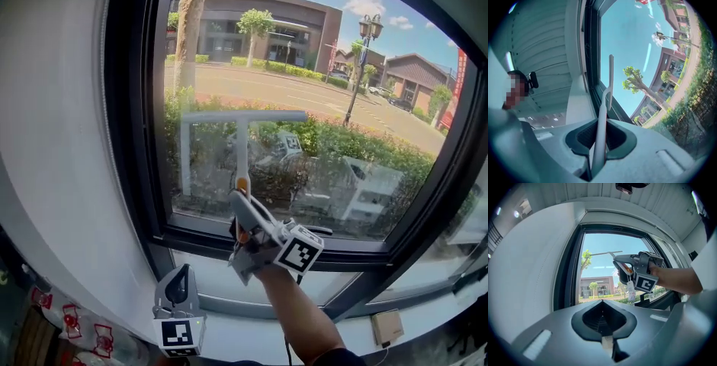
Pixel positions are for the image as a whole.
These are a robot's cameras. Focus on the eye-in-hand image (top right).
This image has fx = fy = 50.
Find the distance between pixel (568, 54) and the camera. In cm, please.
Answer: 86 centimetres
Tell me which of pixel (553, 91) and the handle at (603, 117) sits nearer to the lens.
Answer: the handle at (603, 117)
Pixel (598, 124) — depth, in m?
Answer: 0.09 metres
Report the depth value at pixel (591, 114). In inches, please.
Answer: 15 inches
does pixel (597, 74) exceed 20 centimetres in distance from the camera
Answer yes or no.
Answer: yes
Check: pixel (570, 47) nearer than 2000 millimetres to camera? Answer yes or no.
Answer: yes
